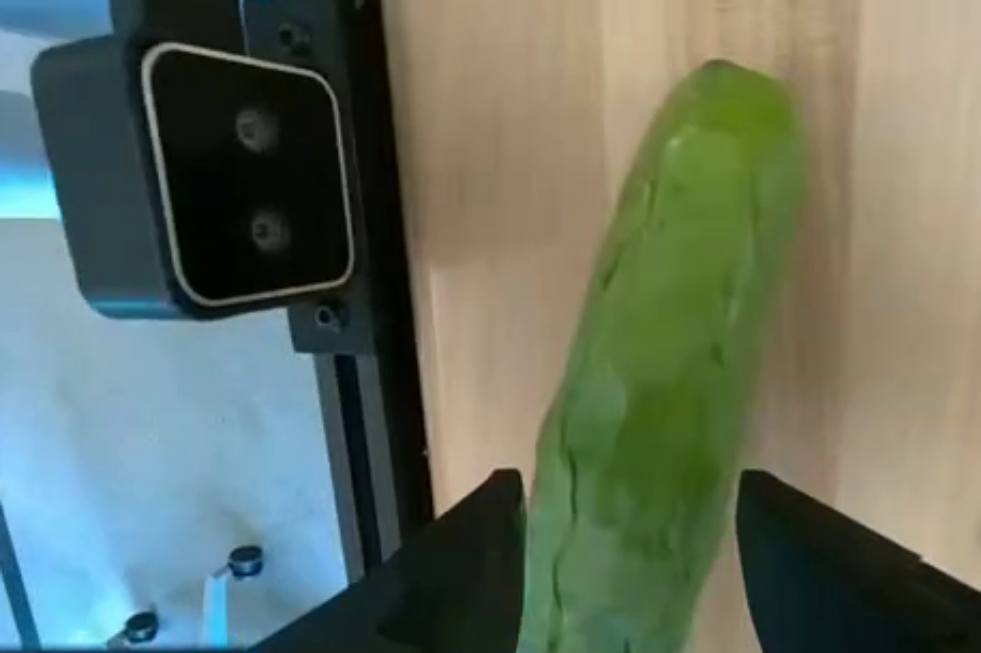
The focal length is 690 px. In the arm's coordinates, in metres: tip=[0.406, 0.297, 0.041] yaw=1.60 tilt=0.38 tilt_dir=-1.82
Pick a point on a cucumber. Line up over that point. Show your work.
Cucumber: pixel (667, 386)
Going straight down, the gripper lands at: (638, 500)
Offset right in the picture ≈ 0.004 m
Offset up in the picture ≈ 0.019 m
Picture right, in the arm's axes = (cos(yaw), sin(yaw)) = (cos(1.60), sin(1.60)) = (-0.029, 1.000)
Picture up, in the arm's axes = (-sin(yaw), cos(yaw)) = (-1.000, -0.029)
Move = offset right × picture right + offset up × picture up = 0.004 × (-0.029, 1.000) + 0.019 × (-1.000, -0.029) = (-0.019, 0.003) m
Target = tip + move = (0.406, 0.297) + (-0.019, 0.003) = (0.387, 0.300) m
Length of the move = √((-0.019)² + 0.003²) = 0.019 m
Already lined up (within 0.02 m)? 0.019 < 0.02, so yes
